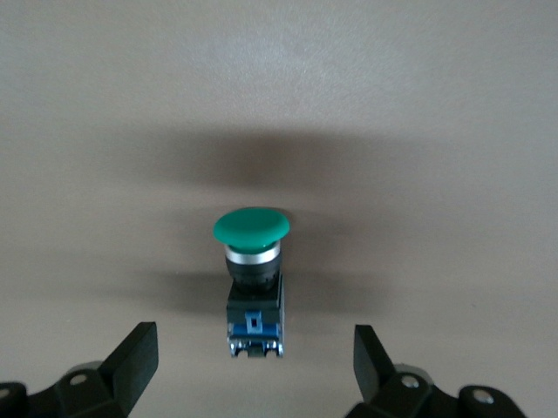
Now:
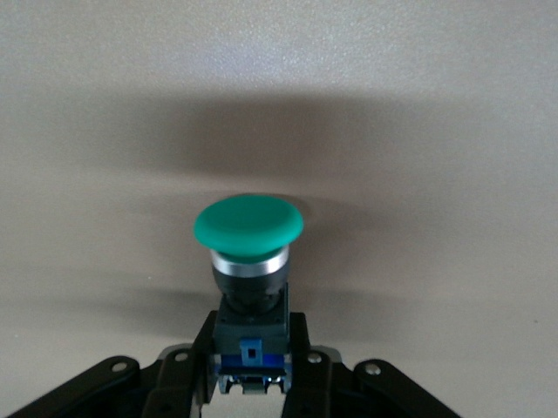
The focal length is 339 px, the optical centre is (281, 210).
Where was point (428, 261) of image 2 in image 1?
[385, 254]
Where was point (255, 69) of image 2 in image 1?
[258, 114]
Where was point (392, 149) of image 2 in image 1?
[357, 172]
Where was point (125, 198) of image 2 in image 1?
[158, 206]
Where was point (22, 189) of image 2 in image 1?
[77, 198]
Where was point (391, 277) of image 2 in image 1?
[358, 266]
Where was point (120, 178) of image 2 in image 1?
[154, 191]
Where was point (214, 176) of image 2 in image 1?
[225, 190]
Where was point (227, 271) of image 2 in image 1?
[236, 260]
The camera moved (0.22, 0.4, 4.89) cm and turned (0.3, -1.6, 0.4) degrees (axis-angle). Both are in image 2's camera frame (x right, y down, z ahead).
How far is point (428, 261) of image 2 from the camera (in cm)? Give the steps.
In image 1: (385, 254)
Lens distortion: small
Corrected for the turn = (385, 254) rotated by (-0.3, 1.6, -0.4) degrees = (396, 255)
Parallax in x = 396 - 428 = -32 px
Pixels from centre = 396 - 281 = 115 px
Depth = (focal length * move right - pixels from centre * move ahead) / parallax = (339 * 0.22 - 115 * 4.89) / (-32) = (74.58 - 562.35) / (-32) = -487.77 / (-32) = 15.2 cm
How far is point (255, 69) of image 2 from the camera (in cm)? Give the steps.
In image 1: (258, 114)
Lens distortion: small
Corrected for the turn = (258, 114) rotated by (-0.3, 1.6, -0.4) degrees = (267, 116)
Parallax in y = 116 - 69 = 47 px
Pixels from centre = 116 - 210 = -94 px
Depth = (focal length * move down - pixels from centre * move ahead) / parallax = (339 * 0.4 - (-94) * 4.89) / 47 = (135.6 - (-459.66)) / 47 = 595.26 / 47 = 12.7 cm
